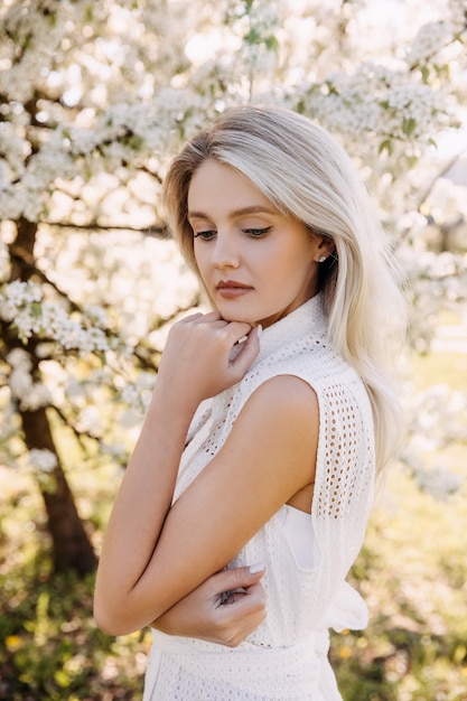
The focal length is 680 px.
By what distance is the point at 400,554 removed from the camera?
4.82m

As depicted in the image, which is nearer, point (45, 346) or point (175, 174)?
point (175, 174)

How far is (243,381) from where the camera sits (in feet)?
4.82

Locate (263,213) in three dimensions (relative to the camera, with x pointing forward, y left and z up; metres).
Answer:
(1.44, -0.06, 0.29)

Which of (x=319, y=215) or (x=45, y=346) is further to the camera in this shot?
(x=45, y=346)

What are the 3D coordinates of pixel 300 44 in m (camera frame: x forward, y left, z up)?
(4.04, -0.40, 1.83)

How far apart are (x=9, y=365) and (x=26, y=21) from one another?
1781 millimetres

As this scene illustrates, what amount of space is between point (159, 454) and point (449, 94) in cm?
260

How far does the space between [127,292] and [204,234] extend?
10.0 ft

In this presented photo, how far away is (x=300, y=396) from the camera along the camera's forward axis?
1.31 meters

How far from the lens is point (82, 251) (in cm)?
441

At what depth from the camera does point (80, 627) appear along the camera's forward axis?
400 centimetres

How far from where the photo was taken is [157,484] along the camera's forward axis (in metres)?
1.35

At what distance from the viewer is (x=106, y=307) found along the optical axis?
435 centimetres

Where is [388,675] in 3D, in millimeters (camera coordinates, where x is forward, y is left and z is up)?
(3500, -800, -1684)

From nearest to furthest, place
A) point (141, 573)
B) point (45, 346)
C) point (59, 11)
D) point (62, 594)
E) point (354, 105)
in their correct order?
point (141, 573), point (354, 105), point (59, 11), point (45, 346), point (62, 594)

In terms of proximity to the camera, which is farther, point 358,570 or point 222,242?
point 358,570

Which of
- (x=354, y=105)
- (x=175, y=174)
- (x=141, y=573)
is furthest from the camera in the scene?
(x=354, y=105)

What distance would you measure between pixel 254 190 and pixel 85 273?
10.7ft

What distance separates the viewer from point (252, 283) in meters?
1.50

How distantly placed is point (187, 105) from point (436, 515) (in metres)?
3.97

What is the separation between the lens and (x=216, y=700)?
1531 millimetres

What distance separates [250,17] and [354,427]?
188 cm
